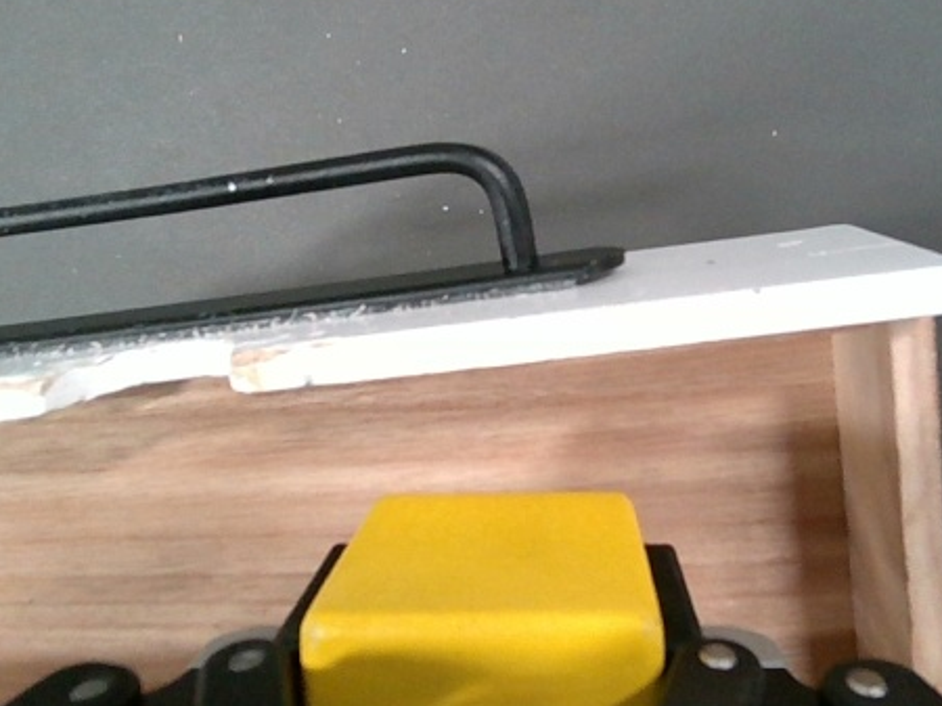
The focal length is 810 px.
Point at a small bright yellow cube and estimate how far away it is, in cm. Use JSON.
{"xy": [484, 631], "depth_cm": 10.5}
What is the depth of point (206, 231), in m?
0.340
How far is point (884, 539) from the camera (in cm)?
19.0
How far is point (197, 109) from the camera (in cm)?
33.0
